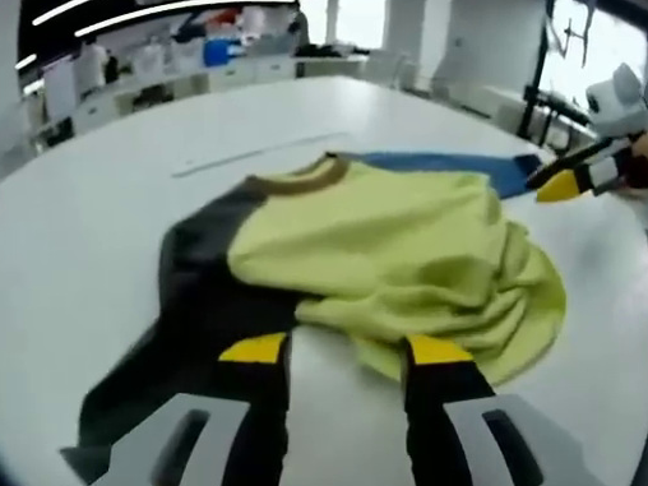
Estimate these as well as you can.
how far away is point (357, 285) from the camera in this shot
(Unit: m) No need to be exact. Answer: 0.16
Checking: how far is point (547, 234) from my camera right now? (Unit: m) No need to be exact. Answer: 0.24
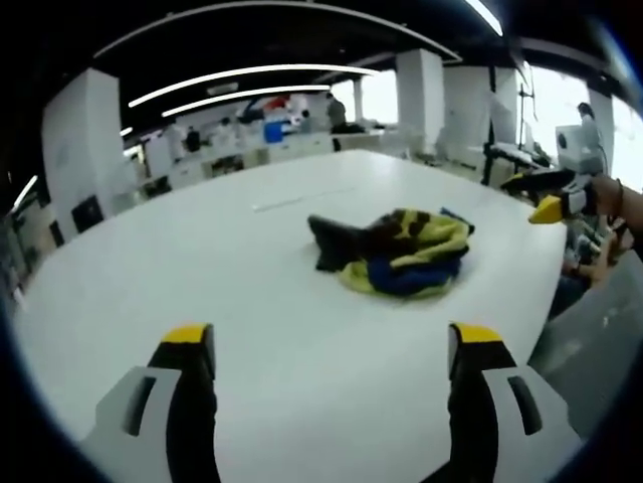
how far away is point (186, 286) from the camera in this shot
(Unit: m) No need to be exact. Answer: 0.28
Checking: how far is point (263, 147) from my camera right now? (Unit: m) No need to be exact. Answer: 2.18
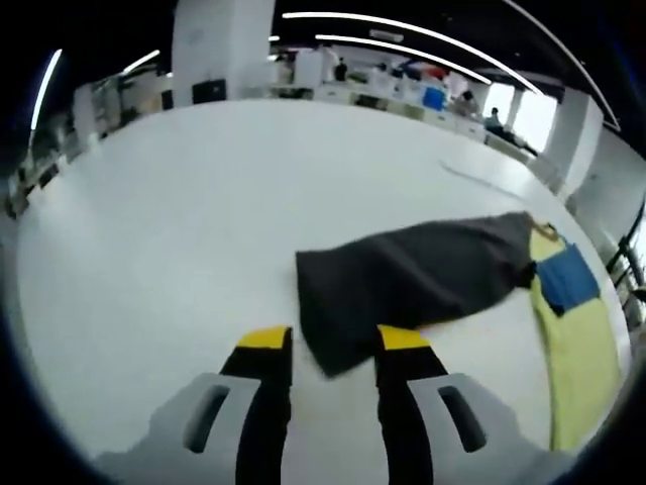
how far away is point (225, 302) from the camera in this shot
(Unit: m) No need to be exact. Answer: 0.14
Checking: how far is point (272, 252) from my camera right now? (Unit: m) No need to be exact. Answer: 0.18
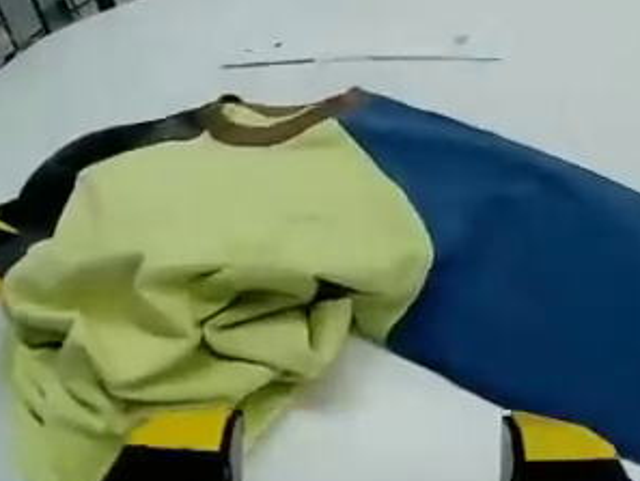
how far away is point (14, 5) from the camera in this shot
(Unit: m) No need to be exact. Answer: 4.73
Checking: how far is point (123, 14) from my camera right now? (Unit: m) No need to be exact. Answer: 1.09
